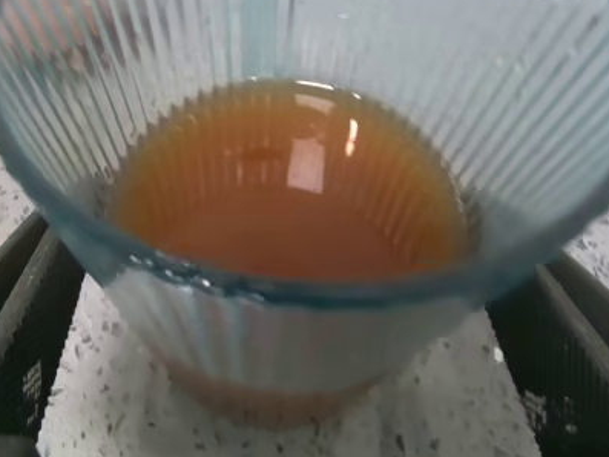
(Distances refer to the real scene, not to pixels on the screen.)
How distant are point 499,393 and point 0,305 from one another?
0.133 meters

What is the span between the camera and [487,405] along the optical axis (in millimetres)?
148

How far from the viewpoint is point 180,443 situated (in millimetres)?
132

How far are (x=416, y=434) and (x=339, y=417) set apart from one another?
0.021 metres

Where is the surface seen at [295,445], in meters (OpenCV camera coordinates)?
(-0.003, 0.059, 0.136)

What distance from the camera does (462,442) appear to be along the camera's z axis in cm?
14.2

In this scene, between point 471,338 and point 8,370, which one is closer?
point 8,370

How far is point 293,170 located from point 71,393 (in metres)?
0.089

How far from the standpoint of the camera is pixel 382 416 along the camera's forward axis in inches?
5.64

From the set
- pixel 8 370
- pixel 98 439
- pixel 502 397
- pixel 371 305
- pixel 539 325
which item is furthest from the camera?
pixel 502 397

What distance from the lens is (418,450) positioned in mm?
140

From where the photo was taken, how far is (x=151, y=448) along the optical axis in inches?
5.14

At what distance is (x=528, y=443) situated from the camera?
0.144m

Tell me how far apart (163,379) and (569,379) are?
0.331 feet

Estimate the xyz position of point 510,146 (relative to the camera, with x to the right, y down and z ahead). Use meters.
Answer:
(0.038, -0.016, 0.100)

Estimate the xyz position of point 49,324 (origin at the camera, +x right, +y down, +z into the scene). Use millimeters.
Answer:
(-48, 18, 89)

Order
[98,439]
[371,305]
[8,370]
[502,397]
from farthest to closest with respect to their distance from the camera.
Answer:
[502,397]
[98,439]
[8,370]
[371,305]

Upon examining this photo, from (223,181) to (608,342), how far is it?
88 mm

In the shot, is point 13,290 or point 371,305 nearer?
point 371,305

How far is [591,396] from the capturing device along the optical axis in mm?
83

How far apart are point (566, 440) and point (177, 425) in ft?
0.305

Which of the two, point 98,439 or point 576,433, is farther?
point 98,439

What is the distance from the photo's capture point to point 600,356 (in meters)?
0.084
